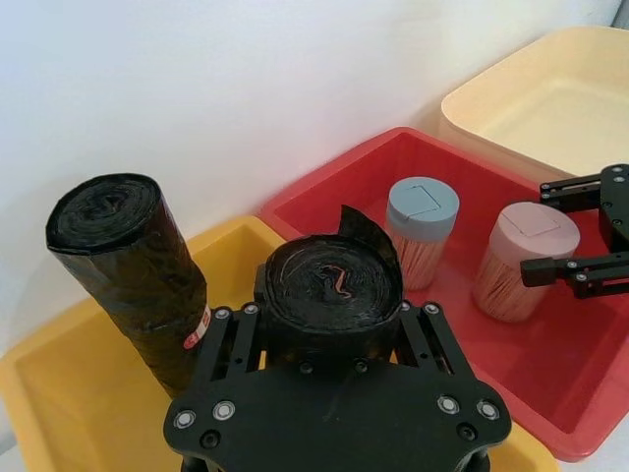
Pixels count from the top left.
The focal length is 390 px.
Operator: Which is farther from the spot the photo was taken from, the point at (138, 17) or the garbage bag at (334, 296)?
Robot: The point at (138, 17)
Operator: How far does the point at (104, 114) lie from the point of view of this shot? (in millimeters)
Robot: Roughly 189 millimeters
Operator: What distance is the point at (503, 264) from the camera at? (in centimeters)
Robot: Roughly 25.3 centimeters
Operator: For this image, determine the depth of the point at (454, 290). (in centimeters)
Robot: Roughly 32.4 centimeters
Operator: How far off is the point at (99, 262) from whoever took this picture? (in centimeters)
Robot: Roughly 14.2 centimeters
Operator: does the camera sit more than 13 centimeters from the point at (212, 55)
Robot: Yes
